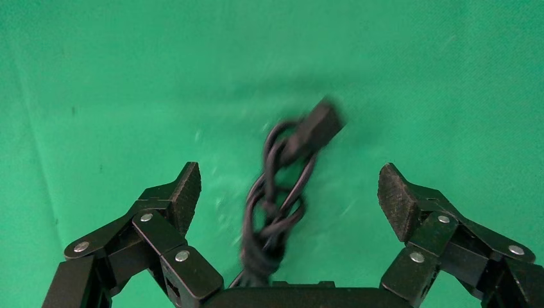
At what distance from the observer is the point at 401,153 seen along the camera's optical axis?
24.5 cm

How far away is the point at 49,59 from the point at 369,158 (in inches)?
11.70

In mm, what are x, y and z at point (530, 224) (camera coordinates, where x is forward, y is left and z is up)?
(252, -235, -61)

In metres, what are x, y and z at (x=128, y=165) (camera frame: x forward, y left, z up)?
(0.259, 0.134, -0.007)

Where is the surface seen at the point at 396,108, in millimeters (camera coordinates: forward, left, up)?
(236, -105, 41)

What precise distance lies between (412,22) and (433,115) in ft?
0.257

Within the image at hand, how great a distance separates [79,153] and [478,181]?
36.8cm

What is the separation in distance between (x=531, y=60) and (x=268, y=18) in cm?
21.4

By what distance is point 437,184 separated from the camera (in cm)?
24.9

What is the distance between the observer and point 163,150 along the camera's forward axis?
0.253m

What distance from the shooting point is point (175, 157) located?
254 mm

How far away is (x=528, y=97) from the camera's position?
9.01 inches

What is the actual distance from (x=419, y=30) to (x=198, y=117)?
0.195 m

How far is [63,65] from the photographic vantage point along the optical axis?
0.245 metres

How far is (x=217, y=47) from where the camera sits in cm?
23.0

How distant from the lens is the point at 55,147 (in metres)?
0.264

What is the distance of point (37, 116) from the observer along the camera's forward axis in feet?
0.850

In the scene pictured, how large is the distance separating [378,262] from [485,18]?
22.6 cm
